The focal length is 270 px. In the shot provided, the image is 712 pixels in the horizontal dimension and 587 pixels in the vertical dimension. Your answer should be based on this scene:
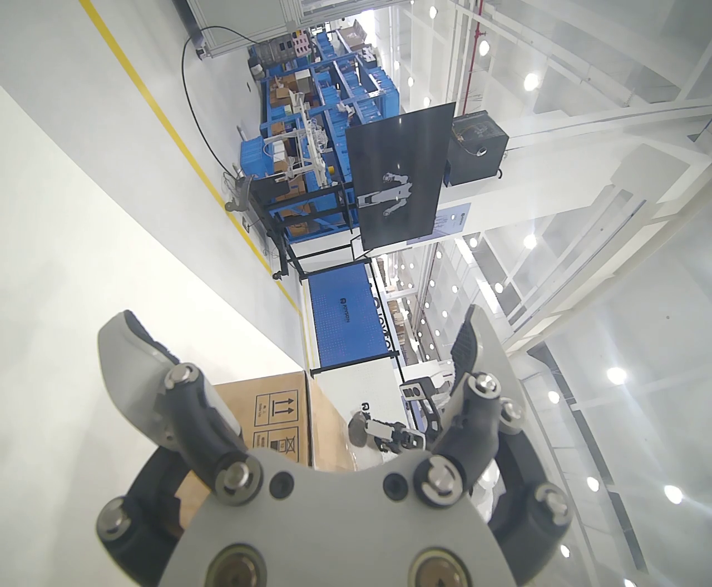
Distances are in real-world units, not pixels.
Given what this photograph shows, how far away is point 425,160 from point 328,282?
2.17m

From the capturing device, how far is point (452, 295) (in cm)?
609.4

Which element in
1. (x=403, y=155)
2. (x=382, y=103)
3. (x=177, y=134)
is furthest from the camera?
(x=382, y=103)

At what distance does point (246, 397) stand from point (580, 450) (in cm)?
622.8

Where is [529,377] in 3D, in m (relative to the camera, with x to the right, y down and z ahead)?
(3.703, 1.537, 5.063)

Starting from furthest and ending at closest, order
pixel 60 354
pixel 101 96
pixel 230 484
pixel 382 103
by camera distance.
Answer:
pixel 382 103 > pixel 101 96 > pixel 60 354 > pixel 230 484

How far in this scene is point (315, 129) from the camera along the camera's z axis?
2658 mm

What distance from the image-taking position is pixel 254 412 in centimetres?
28.4

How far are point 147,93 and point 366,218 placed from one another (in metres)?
1.95

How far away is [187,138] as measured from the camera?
1.75 meters

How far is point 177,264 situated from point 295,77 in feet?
16.41

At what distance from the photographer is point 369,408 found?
9.863ft

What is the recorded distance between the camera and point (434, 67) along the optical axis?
4.53m

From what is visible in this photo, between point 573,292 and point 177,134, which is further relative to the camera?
point 573,292

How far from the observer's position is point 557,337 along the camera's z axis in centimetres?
460.1

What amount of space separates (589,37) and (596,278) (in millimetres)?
3124

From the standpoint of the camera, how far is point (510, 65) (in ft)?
12.38

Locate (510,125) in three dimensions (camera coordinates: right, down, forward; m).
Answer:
(2.231, -2.274, 3.344)

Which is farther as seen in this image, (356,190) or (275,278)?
(275,278)

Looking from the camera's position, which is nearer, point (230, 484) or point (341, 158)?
point (230, 484)

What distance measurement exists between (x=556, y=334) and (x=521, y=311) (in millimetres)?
692

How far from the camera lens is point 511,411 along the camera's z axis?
7.6 centimetres

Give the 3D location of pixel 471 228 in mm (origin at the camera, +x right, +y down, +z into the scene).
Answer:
(1871, -992, 3743)
